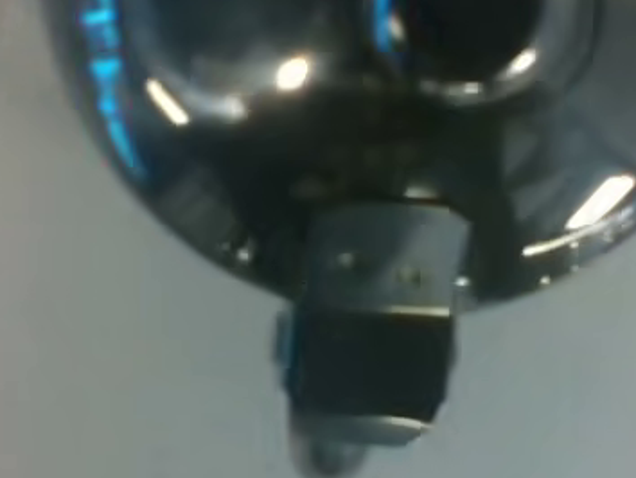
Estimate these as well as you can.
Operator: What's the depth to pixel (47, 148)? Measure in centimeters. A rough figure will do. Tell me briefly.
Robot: Pixel (47, 148) lies at roughly 20cm from the camera.
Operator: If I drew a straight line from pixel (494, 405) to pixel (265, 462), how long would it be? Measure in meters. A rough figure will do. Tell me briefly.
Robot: The straight-line distance between pixel (494, 405) and pixel (265, 462) is 0.05m.
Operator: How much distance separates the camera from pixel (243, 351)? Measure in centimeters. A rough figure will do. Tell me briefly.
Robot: Pixel (243, 351) lies at roughly 21cm from the camera.
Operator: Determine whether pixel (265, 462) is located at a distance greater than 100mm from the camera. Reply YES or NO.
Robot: YES
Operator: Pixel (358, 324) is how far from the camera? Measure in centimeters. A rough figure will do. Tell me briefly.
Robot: The depth of pixel (358, 324) is 11cm.
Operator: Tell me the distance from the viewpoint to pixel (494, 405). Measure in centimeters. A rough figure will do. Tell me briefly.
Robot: Seen from the camera, pixel (494, 405) lies at a depth of 23cm.
